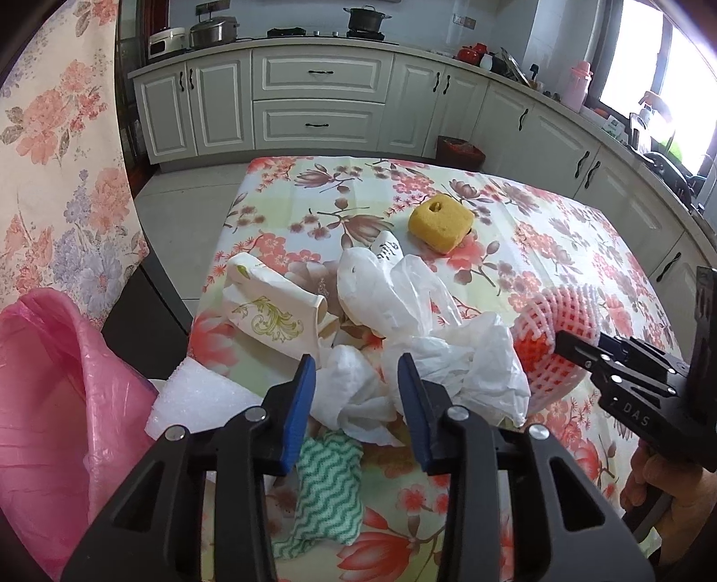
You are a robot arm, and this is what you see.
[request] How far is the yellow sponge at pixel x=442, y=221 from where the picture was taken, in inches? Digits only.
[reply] 10.4
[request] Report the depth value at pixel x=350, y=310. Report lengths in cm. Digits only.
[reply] 16.7
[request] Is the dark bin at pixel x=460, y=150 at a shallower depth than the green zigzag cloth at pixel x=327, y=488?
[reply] no
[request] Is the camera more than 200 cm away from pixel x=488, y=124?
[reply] no
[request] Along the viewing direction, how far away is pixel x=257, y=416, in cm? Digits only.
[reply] 7.4
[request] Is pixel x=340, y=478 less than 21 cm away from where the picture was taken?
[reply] yes
